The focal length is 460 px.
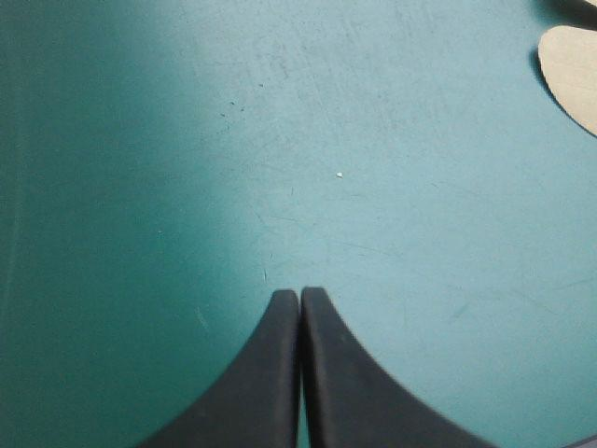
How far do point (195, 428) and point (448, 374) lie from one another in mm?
296

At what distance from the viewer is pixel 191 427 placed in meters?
0.06

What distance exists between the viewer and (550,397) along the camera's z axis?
0.32 metres

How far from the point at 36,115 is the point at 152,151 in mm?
99

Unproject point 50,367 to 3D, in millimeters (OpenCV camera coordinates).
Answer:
(-165, 113, 315)

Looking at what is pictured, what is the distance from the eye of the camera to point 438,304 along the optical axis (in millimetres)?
334

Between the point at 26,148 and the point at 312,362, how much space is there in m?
0.36

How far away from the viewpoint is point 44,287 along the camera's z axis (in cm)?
33.2

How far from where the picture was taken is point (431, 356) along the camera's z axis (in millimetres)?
322

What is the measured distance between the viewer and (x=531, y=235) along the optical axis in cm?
35.1

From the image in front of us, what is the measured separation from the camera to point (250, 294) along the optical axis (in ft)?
1.09

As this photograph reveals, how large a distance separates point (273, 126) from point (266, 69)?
0.178ft

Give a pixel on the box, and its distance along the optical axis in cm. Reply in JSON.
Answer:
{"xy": [571, 76], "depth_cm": 39.4}

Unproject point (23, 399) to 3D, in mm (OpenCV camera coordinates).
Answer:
(-180, 131, 309)

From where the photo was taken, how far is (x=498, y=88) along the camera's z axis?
391mm
